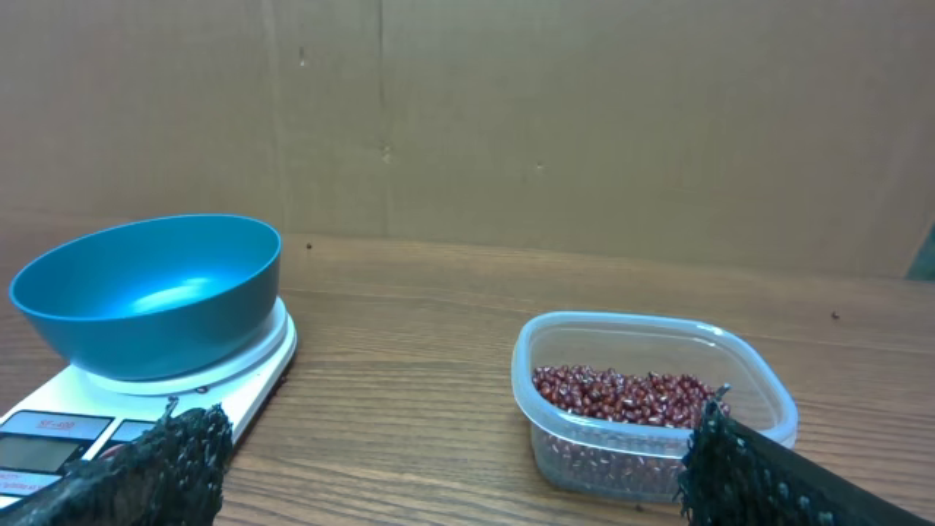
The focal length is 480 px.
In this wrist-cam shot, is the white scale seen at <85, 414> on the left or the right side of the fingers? The answer is left.
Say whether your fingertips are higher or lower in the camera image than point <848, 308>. In the camera image, the fingertips appear lower than point <848, 308>.
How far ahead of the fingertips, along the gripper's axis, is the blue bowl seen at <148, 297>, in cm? About 27.3 cm.
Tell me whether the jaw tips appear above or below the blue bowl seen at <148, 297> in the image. In the image, the jaw tips are below the blue bowl seen at <148, 297>.
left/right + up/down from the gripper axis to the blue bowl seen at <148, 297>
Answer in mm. The gripper should go 266 mm left and 121 mm down.
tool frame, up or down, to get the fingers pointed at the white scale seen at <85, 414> It's down in the gripper's frame.
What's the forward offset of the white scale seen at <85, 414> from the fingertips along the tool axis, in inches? About 6.5 in.
